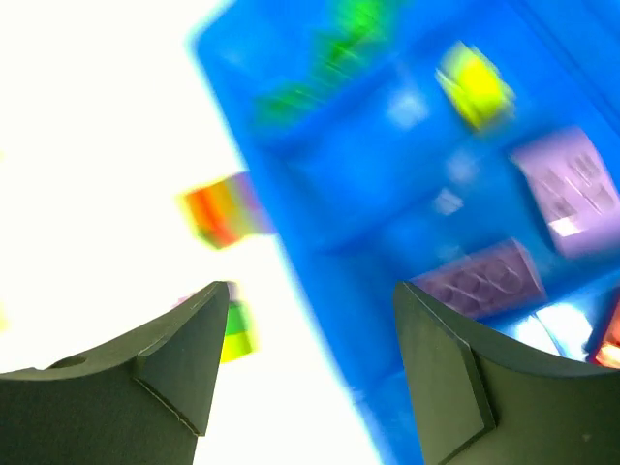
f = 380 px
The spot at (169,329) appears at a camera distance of 10cm.
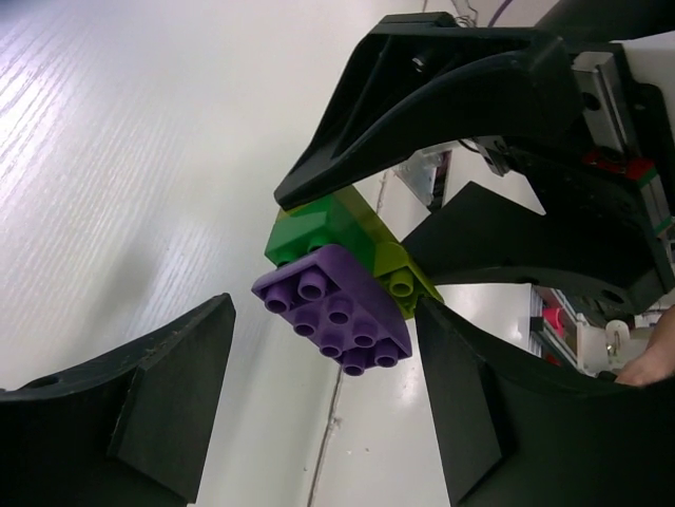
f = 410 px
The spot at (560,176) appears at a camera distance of 14cm.
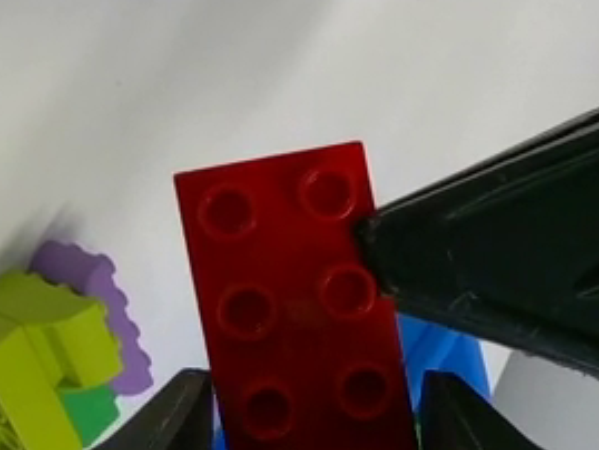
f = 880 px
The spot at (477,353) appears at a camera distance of 47cm.
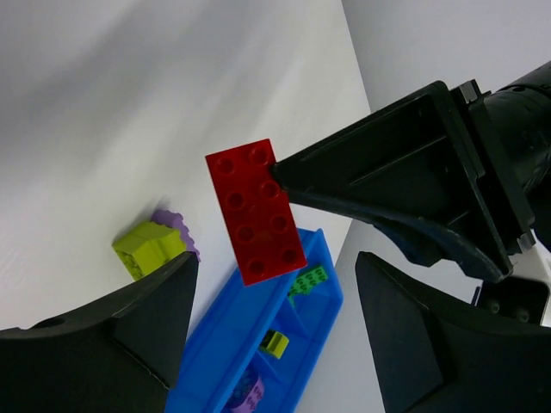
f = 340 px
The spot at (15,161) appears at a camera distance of 23cm.
